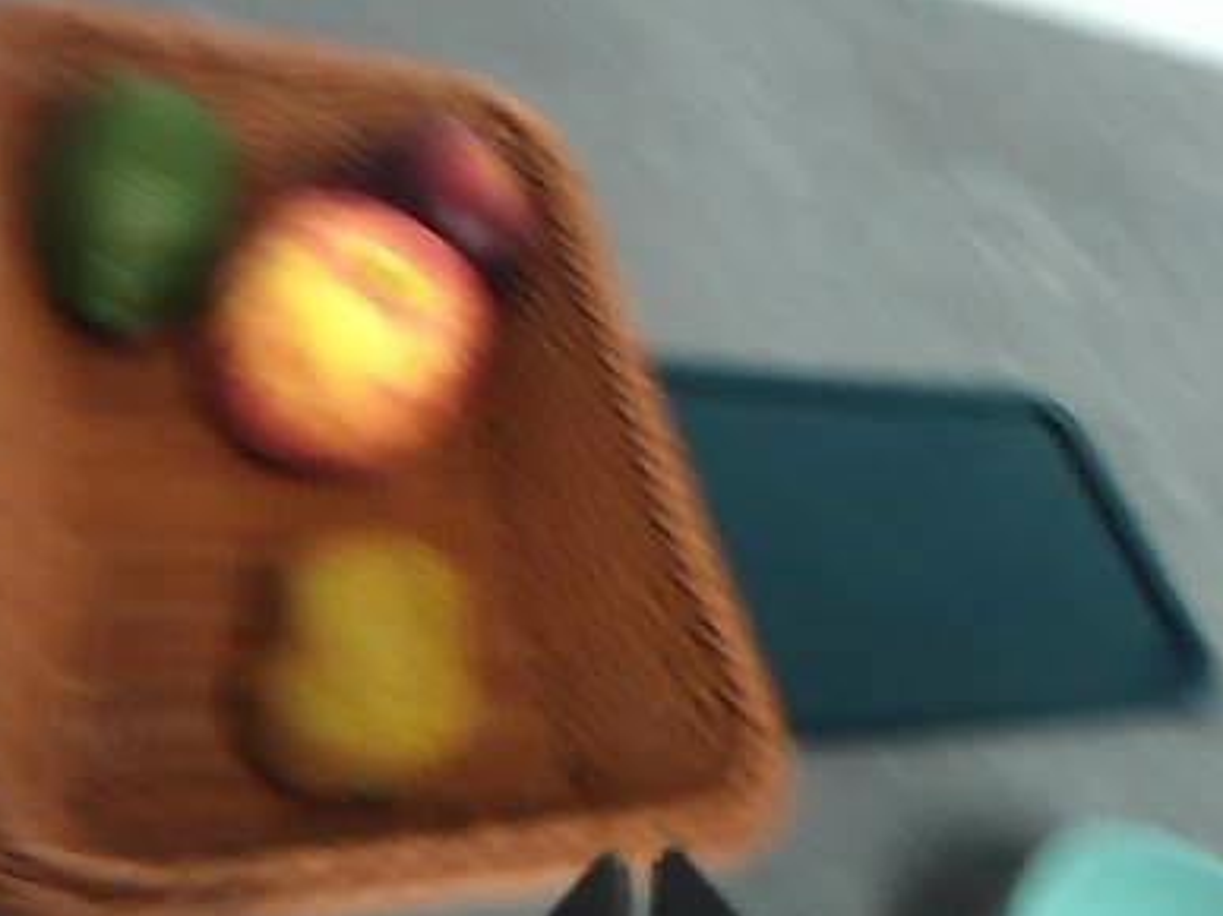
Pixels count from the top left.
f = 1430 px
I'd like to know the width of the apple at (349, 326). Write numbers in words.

three inches

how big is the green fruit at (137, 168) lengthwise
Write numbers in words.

three inches

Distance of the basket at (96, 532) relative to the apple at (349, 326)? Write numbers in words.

three inches

